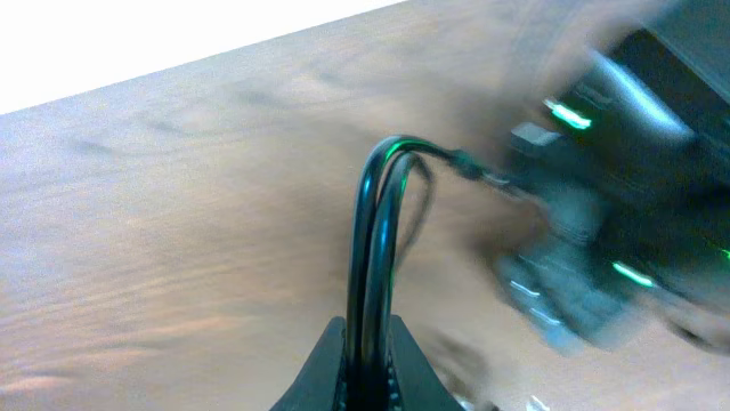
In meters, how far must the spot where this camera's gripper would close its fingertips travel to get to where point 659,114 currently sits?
0.133

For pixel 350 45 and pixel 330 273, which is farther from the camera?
pixel 350 45

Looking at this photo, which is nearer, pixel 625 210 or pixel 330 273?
pixel 625 210

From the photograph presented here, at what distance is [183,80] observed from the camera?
0.422m

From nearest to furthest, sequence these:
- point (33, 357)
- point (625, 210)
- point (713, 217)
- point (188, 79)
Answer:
point (713, 217) < point (625, 210) < point (33, 357) < point (188, 79)

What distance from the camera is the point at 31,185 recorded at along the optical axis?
1.211ft

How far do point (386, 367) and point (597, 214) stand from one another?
6.45 inches

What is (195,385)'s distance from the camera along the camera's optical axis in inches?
11.50

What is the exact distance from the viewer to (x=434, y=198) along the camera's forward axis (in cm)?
35.5

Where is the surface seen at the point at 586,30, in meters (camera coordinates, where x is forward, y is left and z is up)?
(0.442, -0.264, 0.211)

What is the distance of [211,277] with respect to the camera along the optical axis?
1.074 ft

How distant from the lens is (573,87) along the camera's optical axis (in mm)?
155

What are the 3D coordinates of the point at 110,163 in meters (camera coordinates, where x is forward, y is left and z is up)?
(0.377, 0.265, 0.043)

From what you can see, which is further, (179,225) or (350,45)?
(350,45)

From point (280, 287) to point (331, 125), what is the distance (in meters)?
0.175

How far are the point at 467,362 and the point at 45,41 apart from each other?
0.533m

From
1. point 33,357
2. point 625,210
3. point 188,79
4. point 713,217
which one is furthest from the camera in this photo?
point 188,79

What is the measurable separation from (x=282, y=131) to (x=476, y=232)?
22.1 cm

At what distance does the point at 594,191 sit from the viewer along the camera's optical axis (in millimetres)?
181

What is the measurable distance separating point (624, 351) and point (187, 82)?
50.2 centimetres

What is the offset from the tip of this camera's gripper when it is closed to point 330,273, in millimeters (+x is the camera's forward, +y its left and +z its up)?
(232, 32, -26)

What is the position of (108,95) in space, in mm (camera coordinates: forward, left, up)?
(415, 293, 125)

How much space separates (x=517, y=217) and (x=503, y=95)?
5.68 inches

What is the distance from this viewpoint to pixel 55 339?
30.8 centimetres

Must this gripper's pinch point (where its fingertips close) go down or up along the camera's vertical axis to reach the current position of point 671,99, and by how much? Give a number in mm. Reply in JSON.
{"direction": "up", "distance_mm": 71}

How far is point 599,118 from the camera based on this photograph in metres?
0.150

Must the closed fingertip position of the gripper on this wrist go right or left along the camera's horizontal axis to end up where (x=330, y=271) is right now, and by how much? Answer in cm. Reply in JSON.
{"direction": "left", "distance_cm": 3.2}
